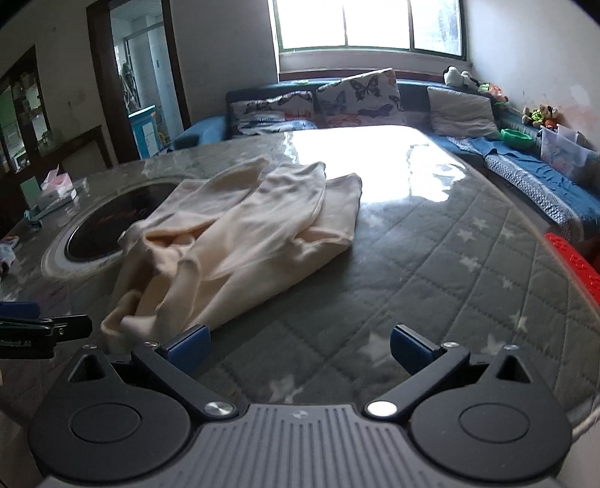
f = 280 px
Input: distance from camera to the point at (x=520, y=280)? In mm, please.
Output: Roughly 191 mm
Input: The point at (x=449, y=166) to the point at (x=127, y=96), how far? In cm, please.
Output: Roughly 411.8 cm
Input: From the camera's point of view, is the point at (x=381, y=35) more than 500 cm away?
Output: No
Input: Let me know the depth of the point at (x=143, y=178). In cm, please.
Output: Roughly 50.0 cm
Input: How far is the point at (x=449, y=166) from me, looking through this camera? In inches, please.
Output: Roughly 15.5 in
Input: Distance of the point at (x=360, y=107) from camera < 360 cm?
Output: Yes
